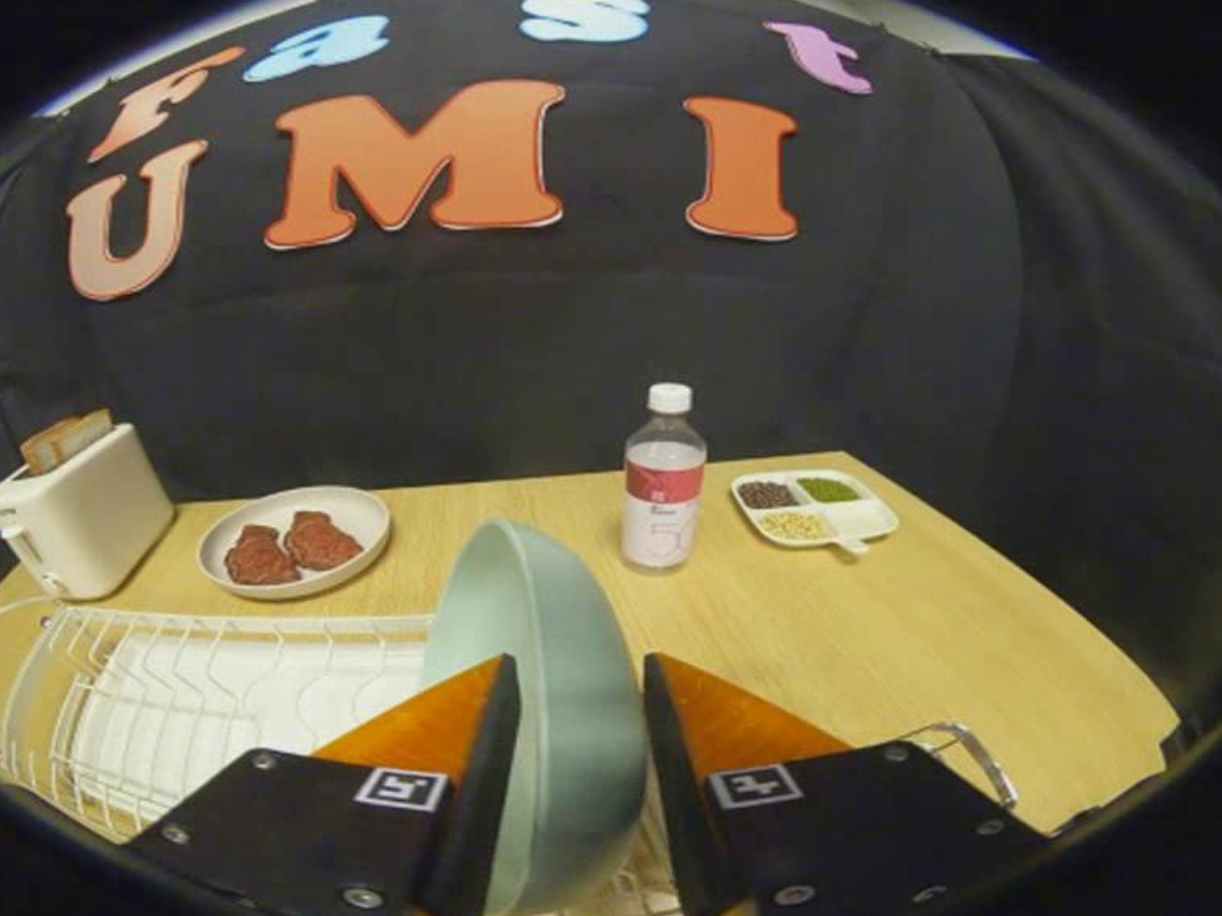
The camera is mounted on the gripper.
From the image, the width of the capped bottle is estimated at 6 centimetres.
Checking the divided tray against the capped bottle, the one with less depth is the capped bottle.
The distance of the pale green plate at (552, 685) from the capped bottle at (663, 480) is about 27 centimetres.
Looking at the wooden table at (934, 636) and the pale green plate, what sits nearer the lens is the pale green plate.
